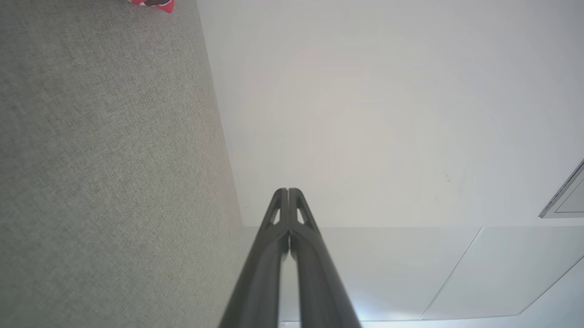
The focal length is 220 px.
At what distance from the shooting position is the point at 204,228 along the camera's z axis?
0.300m

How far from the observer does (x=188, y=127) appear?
259 mm

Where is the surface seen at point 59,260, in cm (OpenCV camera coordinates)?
(-13.2, 5.9, 12.2)

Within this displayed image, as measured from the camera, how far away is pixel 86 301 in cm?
13.8

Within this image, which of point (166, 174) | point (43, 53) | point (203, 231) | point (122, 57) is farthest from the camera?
point (203, 231)

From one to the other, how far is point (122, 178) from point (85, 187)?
2.9cm

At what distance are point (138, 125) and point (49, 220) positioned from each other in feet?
0.288

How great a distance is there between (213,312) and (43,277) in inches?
11.32

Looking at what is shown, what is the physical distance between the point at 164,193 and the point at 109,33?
5.45 inches

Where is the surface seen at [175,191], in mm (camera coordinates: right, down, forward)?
(-119, 34, 232)

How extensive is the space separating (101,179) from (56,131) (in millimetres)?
41

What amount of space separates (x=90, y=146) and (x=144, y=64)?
0.288ft

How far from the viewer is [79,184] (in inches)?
5.22

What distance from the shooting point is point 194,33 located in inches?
11.21

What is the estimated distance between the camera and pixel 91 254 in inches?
5.54

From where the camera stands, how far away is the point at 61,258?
0.123m

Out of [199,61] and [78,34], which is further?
[199,61]

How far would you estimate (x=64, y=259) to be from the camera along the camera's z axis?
4.88 inches

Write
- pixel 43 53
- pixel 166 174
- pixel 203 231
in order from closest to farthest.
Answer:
pixel 43 53, pixel 166 174, pixel 203 231

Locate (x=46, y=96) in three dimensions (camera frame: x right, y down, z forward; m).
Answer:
(-0.130, -0.033, 0.113)

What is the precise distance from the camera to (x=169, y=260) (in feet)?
0.734

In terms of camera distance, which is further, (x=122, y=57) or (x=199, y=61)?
(x=199, y=61)
